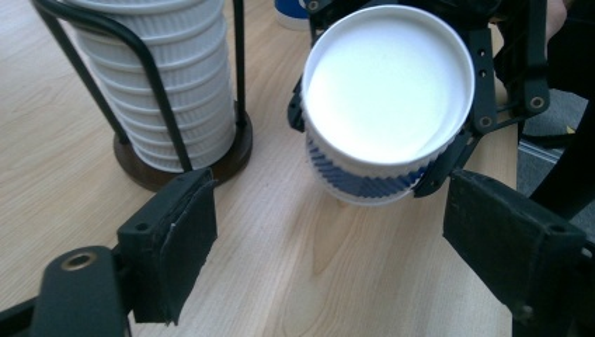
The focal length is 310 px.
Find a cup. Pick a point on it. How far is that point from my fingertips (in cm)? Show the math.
Where the fingertips would meet: at (323, 188), depth: about 11.4 cm
Cup: at (389, 77), depth: about 10.7 cm
Forward = object depth - fingertip depth = 10.7 - 11.4 = -0.7 cm
Right of the fingertips: about 2.3 cm
Down from the fingertips: about -3.9 cm
Straight-line distance = sqrt(forward^2 + right^2 + down^2) = sqrt((-0.7)^2 + 2.3^2 + (-3.9)^2) = 4.6 cm
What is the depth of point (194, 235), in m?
0.08
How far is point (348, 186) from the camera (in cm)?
12.3
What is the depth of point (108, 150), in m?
0.24
